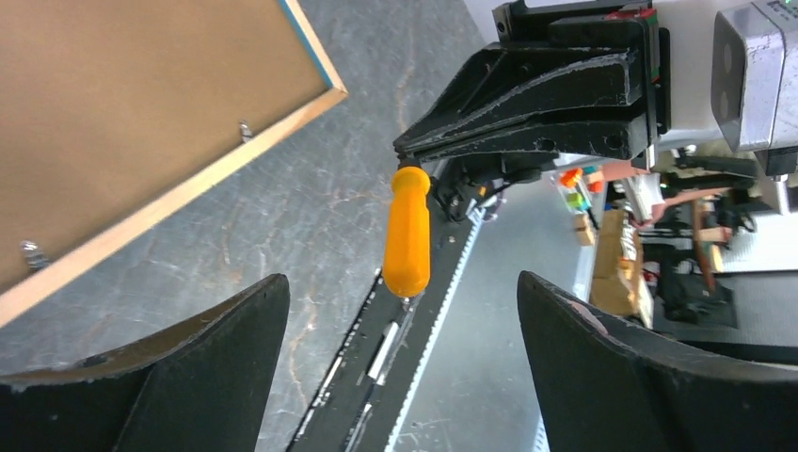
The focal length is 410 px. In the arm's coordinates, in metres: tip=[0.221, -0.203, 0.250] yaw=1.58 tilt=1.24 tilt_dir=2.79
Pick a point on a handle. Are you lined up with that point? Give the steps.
Handle: pixel (406, 266)
Where the gripper would land if it went straight down: (400, 278)
Offset right in the image: about 0.003 m
Offset up in the image: about 0.005 m
Image right, in the arm's axes = (cos(yaw), sin(yaw)) = (cos(1.58), sin(1.58)) = (-0.009, 1.000)
Image up, in the arm's axes = (-sin(yaw), cos(yaw)) = (-1.000, -0.009)
Move = offset right * image right + offset up * image up = 0.003 * (-0.009, 1.000) + 0.005 * (-1.000, -0.009) = (-0.005, 0.003) m
Goal = tip + move = (0.221, -0.203) + (-0.005, 0.003) = (0.216, -0.200) m
Length of the move = sqrt((-0.005)^2 + 0.003^2) = 0.006 m
Lined up (within 0.02 m)? 0.006 < 0.02, so yes
